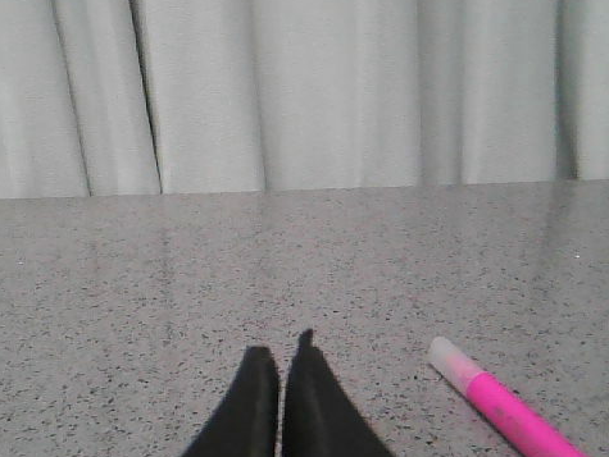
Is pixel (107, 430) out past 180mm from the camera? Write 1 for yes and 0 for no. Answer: 1
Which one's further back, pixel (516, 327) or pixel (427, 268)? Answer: pixel (427, 268)
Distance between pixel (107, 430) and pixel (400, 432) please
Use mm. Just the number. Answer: 131
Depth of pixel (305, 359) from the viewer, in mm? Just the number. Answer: 107
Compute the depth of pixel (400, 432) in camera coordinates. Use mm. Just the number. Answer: 279
